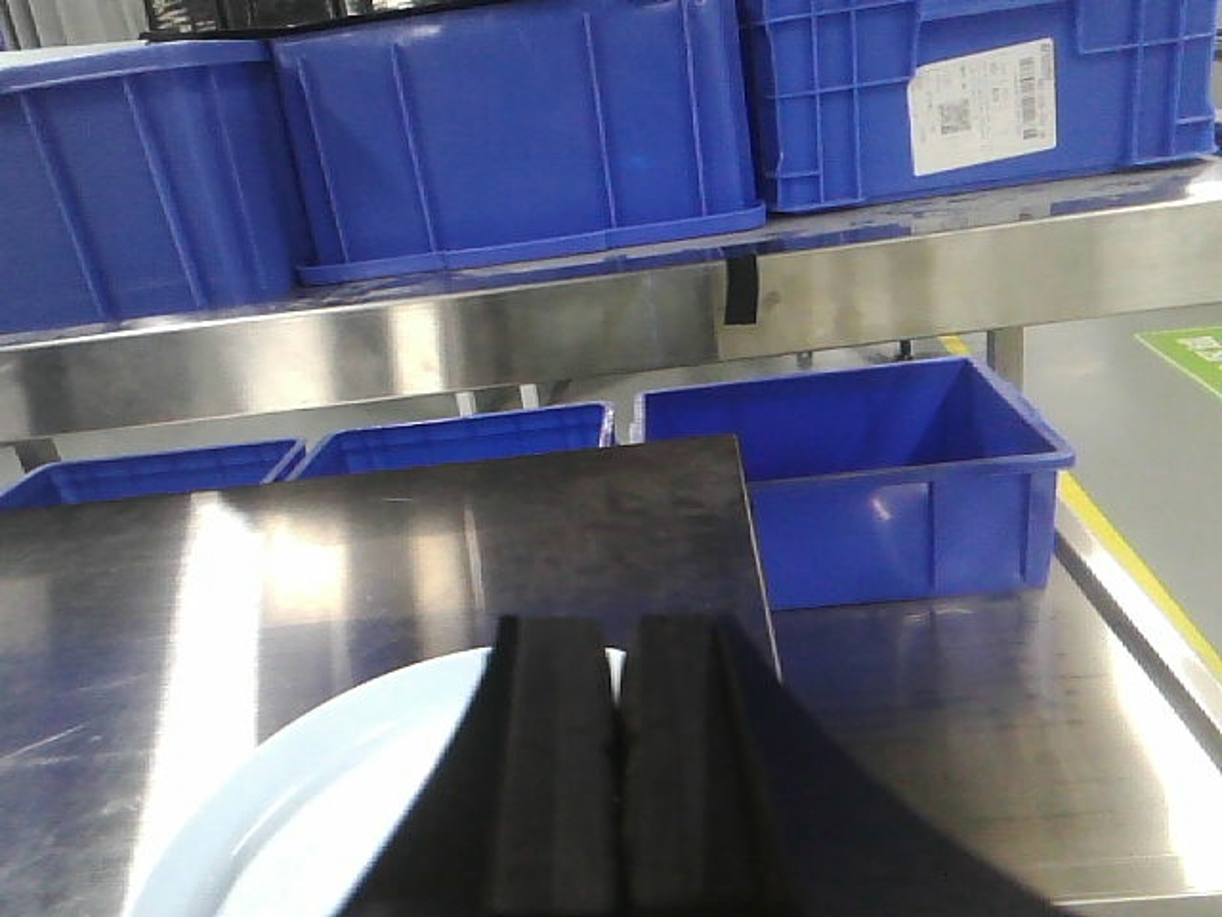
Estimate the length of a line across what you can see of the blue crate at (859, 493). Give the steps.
True span ≈ 27.8 cm
Edges: (848, 372), (870, 600)
Span in the image = √((870 - 848)² + (600 - 372)²) = 229 px
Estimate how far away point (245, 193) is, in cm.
62.7
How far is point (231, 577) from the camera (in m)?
0.469
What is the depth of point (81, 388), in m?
0.548
